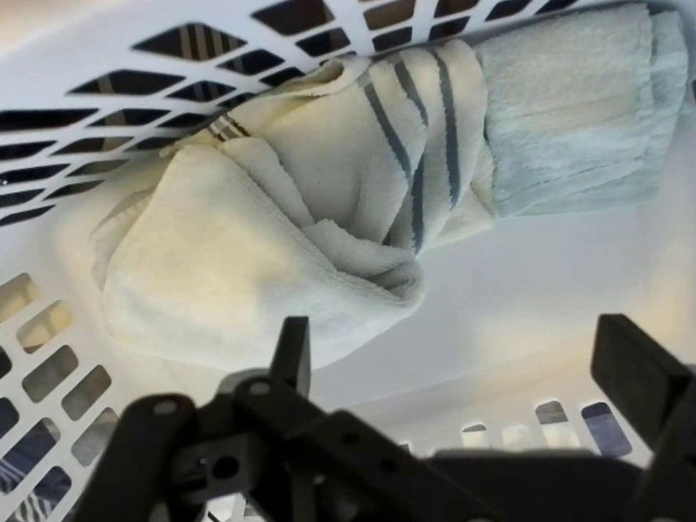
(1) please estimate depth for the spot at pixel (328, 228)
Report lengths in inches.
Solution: ~11.9 in
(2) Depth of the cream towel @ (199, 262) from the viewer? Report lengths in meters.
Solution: ~0.316 m
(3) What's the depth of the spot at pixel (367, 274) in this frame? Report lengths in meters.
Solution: ~0.303 m
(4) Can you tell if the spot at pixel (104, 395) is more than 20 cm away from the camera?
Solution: yes
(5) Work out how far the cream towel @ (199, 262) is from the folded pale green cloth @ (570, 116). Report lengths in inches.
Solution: ~10.0 in
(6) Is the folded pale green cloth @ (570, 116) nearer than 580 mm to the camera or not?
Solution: yes
